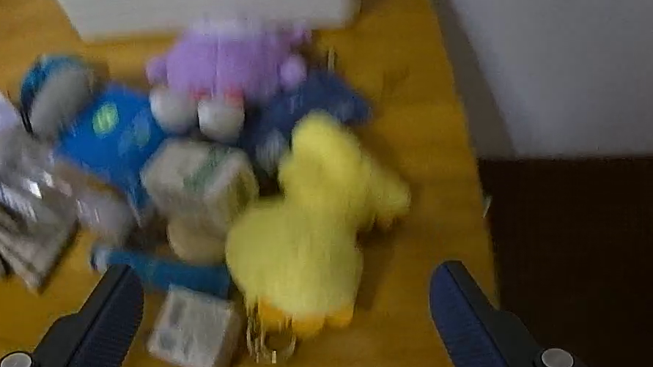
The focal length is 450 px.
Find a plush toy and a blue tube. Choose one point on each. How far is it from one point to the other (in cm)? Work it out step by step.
Plush toy: at (292, 253), depth ≈ 21.2 cm
Blue tube: at (157, 273), depth ≈ 23.3 cm
Gap in the image plane ≈ 7.5 cm
Depth gap = 23.3 - 21.2 = 2.1 cm
Straight-line distance = √(gap in the image plane² + depth gap²) = √(7.5² + 2.1²) = 7.8 cm
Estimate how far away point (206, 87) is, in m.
0.287
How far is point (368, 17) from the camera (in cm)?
38.0
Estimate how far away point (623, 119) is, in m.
0.762
